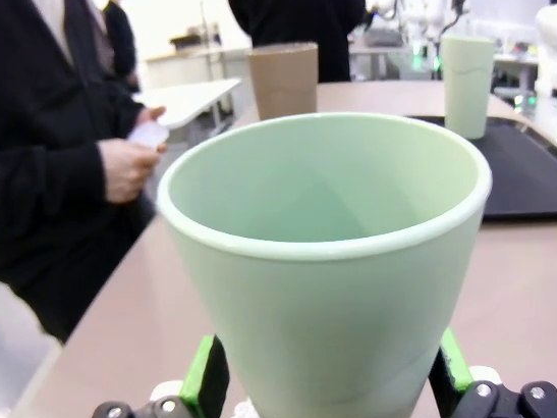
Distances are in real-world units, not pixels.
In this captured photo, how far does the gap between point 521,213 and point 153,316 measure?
357 millimetres

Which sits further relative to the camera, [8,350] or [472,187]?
[8,350]

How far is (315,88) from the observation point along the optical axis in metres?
0.432

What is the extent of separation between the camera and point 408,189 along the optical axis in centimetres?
10.5

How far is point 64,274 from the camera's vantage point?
46.5cm

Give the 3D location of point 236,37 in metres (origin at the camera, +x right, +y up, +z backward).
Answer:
(-0.430, 1.710, -3.435)

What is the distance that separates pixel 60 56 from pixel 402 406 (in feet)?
1.782

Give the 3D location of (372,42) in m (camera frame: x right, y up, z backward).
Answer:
(0.555, 1.008, -2.043)

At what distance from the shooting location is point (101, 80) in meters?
0.535

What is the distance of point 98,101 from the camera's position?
51.0 cm

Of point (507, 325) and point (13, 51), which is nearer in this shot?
point (507, 325)

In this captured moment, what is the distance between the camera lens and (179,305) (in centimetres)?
28.8

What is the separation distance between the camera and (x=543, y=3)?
1521 millimetres

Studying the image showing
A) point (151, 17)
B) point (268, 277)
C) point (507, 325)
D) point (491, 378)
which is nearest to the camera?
point (268, 277)

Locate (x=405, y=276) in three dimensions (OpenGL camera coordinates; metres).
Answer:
(0.021, -0.011, -0.059)

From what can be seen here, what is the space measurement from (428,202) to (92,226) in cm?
47.9

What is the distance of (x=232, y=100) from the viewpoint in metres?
3.823

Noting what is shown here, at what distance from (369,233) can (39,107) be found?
0.464 metres

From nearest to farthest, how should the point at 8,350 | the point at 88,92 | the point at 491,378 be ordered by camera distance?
the point at 491,378 → the point at 88,92 → the point at 8,350

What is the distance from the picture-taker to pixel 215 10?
4111 millimetres

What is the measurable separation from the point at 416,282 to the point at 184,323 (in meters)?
0.240

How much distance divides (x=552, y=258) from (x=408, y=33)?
2881mm

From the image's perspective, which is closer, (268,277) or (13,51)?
(268,277)
